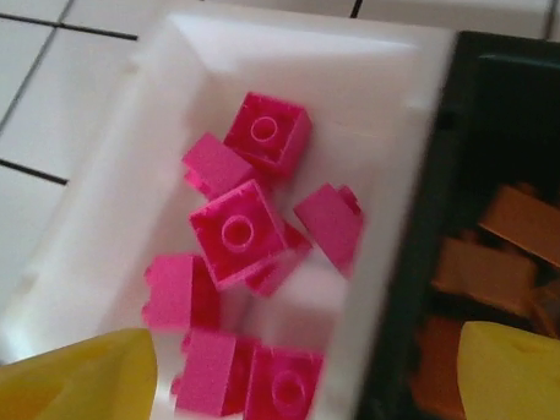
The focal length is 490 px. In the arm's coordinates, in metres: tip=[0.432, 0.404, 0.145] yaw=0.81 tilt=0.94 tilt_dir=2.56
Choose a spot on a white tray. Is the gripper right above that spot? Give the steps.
White tray: at (365, 77)
Where the gripper would land: (343, 368)
Error right in the picture: about 0.012 m
Error up in the picture: about 0.104 m
Picture right, in the arm's axes = (cos(yaw), sin(yaw)) = (cos(0.81), sin(0.81)) = (0.689, 0.724)
Picture up, in the arm's axes = (-sin(yaw), cos(yaw)) = (-0.724, 0.689)
Move = error right * picture right + error up * picture up = 0.012 * (0.689, 0.724) + 0.104 * (-0.724, 0.689) = (-0.067, 0.080) m
Target = tip + move = (0.432, 0.404) + (-0.067, 0.080) = (0.365, 0.484) m
Length of the move = sqrt((-0.067)^2 + 0.080^2) = 0.104 m
Lined up (within 0.02 m)? 0.104 >= 0.02, so no
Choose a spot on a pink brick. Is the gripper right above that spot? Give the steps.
Pink brick: at (184, 303)
Where the gripper would land: (343, 368)
Error right in the picture: about -0.071 m
Error up in the picture: about 0.030 m
Picture right, in the arm's axes = (cos(yaw), sin(yaw)) = (cos(0.81), sin(0.81)) = (0.689, 0.724)
Picture up, in the arm's axes = (-sin(yaw), cos(yaw)) = (-0.724, 0.689)
Move = error right * picture right + error up * picture up = -0.071 * (0.689, 0.724) + 0.030 * (-0.724, 0.689) = (-0.071, -0.031) m
Target = tip + move = (0.432, 0.404) + (-0.071, -0.031) = (0.361, 0.373) m
Length of the move = sqrt((-0.071)^2 + (-0.031)^2) = 0.077 m
Lined up (within 0.02 m)? 0.077 >= 0.02, so no
